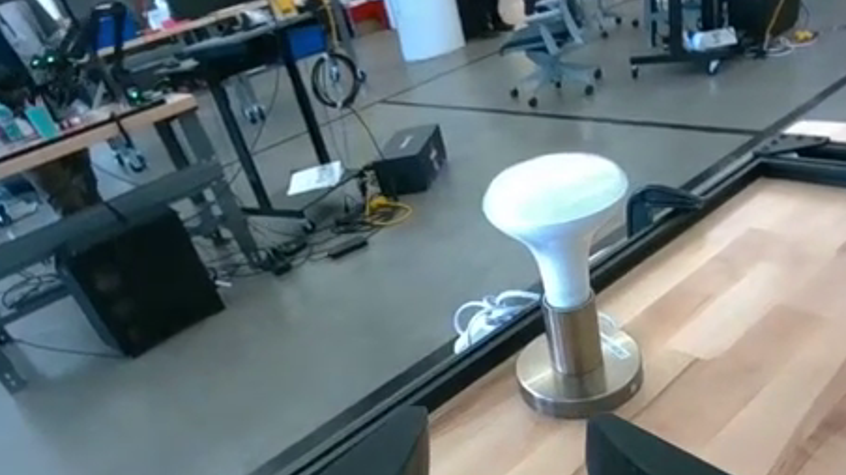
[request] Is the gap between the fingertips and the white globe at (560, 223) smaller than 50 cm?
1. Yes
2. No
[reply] 1
